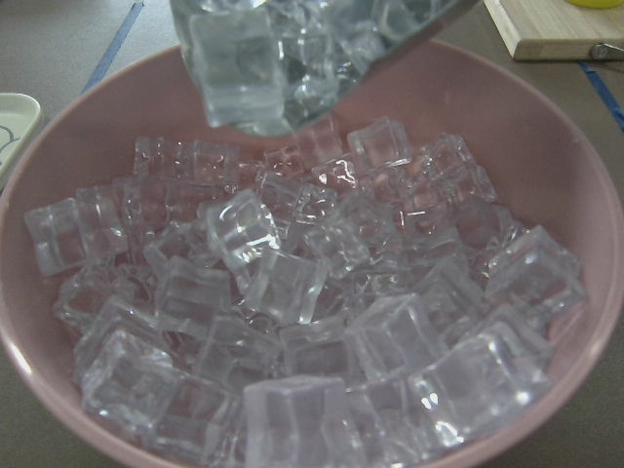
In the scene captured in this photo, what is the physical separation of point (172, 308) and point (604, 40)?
1.282 feet

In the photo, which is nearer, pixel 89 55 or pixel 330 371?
pixel 330 371

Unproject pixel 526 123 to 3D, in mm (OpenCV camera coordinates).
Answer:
(89, -47, 189)

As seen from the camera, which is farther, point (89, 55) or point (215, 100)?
point (89, 55)

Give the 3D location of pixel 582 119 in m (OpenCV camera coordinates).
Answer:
(0.195, -0.085, 0.326)

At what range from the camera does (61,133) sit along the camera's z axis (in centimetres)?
17.5

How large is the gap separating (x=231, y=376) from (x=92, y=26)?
408 millimetres

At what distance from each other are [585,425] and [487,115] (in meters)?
0.142

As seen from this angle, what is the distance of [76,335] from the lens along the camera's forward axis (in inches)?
5.91

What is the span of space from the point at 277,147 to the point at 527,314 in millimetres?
140

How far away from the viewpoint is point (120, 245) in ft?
0.592

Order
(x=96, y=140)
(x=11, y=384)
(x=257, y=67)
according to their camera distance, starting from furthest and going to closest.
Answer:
(x=11, y=384), (x=96, y=140), (x=257, y=67)

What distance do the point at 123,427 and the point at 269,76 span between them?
106 millimetres

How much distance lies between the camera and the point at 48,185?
16.7 centimetres

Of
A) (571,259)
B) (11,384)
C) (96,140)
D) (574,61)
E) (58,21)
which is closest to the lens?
(571,259)

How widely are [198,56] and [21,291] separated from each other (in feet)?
0.289

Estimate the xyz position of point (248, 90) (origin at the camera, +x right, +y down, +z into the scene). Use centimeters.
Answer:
(-1.9, -4.4, 13.6)

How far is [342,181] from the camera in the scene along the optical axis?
0.230m

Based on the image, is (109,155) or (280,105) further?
(109,155)

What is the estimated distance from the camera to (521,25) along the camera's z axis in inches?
14.81

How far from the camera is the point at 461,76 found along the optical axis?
0.205 meters

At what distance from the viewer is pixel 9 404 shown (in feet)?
0.675

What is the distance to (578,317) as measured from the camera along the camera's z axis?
5.43 inches
